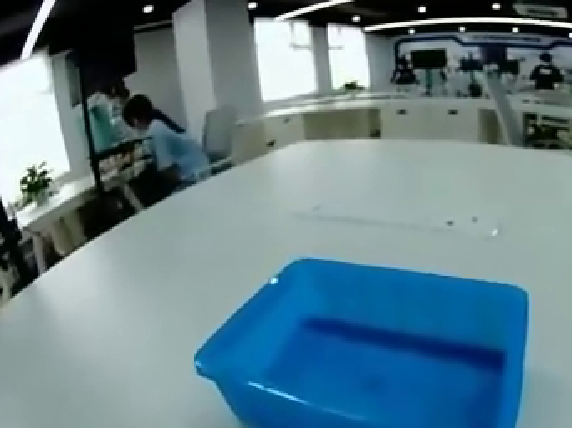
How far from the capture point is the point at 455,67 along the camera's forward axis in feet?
15.707

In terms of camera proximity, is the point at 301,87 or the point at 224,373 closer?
the point at 224,373

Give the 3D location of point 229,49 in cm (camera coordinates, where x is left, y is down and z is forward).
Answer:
(77.3, -197.1, 390.5)

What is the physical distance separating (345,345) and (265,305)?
6.4 centimetres

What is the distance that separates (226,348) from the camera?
20.0 centimetres

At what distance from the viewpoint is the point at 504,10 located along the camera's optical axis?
4050 mm

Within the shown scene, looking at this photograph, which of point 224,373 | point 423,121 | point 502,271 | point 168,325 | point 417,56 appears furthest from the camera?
point 417,56

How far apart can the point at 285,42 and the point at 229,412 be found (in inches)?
232.47

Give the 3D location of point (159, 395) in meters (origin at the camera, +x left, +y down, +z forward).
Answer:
(0.104, 0.127, 0.233)

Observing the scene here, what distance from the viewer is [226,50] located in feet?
12.674

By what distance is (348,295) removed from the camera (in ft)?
0.796

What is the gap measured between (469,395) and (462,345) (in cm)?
3.9

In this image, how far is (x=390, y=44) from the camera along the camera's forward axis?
542.5 cm

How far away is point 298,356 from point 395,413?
0.085m

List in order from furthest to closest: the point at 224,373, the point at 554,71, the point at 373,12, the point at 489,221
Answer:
the point at 373,12, the point at 554,71, the point at 489,221, the point at 224,373

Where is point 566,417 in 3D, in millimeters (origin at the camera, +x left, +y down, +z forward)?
(-152, 110, 126)

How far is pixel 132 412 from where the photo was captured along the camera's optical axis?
221mm

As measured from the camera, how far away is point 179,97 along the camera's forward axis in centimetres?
463.8

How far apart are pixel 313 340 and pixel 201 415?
0.100m

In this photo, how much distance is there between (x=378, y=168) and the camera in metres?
0.683

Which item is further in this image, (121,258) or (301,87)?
(301,87)
